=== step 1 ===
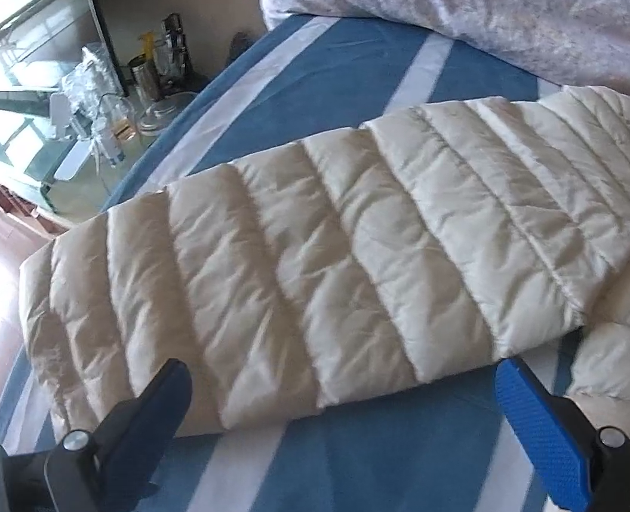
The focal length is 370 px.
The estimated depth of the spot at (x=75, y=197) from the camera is 69.2 centimetres.
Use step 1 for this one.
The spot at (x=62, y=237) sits 20.4 centimetres from the camera.
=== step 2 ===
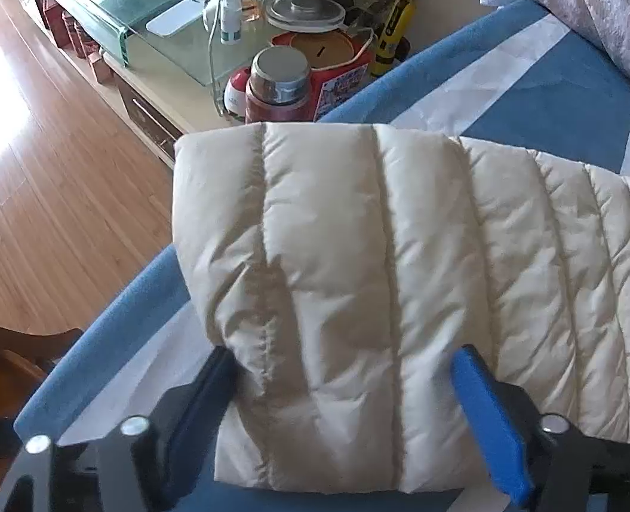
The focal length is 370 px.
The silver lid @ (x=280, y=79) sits 47.3 centimetres from the camera.
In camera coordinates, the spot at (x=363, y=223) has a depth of 12.9 centimetres.
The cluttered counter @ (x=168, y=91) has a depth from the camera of 59.8 centimetres.
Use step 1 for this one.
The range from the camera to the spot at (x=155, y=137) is 64.7 centimetres.
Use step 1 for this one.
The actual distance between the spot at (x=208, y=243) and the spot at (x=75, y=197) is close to 70.1 centimetres.
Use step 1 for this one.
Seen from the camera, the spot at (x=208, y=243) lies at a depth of 19.4 centimetres.
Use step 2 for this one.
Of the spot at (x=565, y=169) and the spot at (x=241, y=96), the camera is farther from the spot at (x=241, y=96).
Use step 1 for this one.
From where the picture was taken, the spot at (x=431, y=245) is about 18.7 centimetres away.
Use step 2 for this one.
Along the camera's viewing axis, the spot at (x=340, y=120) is 16.8 centimetres out.
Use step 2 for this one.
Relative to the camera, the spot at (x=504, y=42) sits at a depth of 21.9 centimetres.
